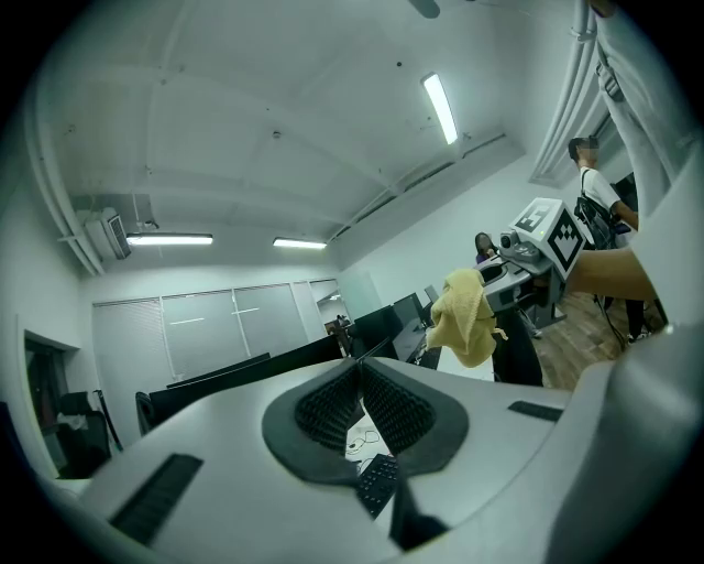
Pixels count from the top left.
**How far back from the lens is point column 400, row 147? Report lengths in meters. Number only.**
2.423

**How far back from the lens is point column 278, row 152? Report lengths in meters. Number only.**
1.916

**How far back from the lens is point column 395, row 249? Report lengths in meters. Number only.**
3.811

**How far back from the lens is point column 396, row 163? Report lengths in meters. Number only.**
2.801

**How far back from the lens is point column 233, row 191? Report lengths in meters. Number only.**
2.074

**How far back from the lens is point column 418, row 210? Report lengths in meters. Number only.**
3.473

